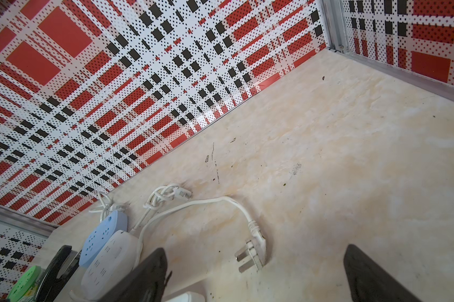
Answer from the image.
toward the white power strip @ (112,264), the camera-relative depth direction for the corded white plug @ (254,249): farther
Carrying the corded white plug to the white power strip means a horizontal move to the left in the frame.
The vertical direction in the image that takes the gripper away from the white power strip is up.
